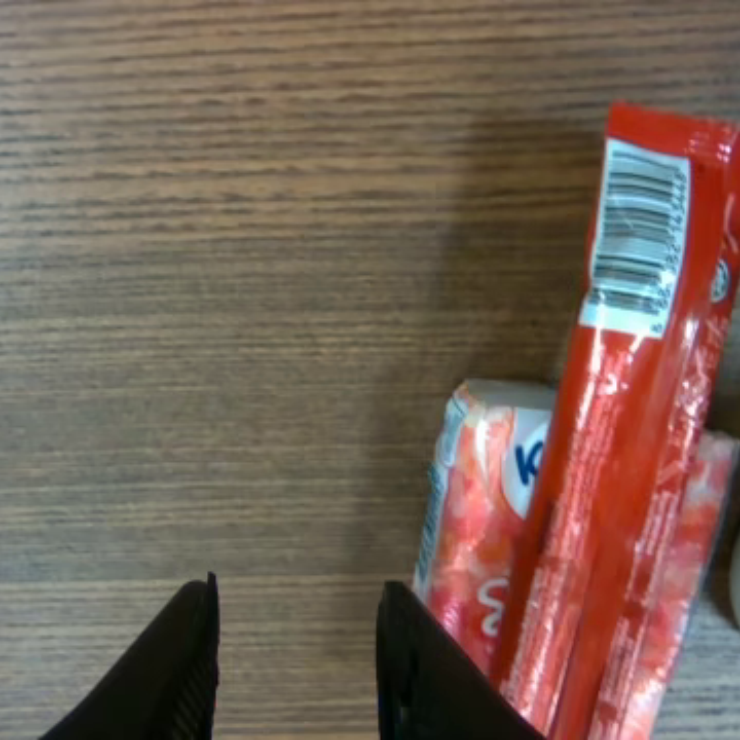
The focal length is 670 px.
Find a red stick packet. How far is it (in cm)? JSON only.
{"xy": [667, 239], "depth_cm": 11.2}
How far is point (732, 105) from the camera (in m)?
0.14
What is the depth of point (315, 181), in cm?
14.0
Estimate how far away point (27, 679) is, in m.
0.17
